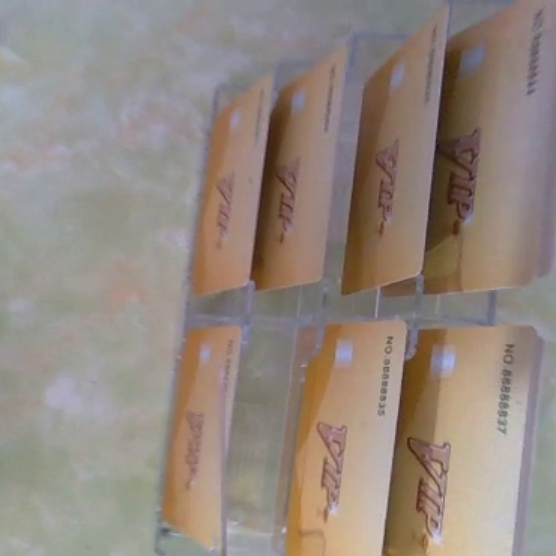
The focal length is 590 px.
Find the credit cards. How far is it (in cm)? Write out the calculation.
Position in the image: (397, 173)
Endpoints: (380, 287), (407, 39)
Apparent size = √((407 − 380)² + (287 − 39)²) = 249 px
Real size ≈ 8.4 cm
Depth = focal length × real size / apparent size = 590 × 8.4 / 249 = 19.9 cm
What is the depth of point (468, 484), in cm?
16.5
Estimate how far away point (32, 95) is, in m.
0.28
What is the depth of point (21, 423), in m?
0.27
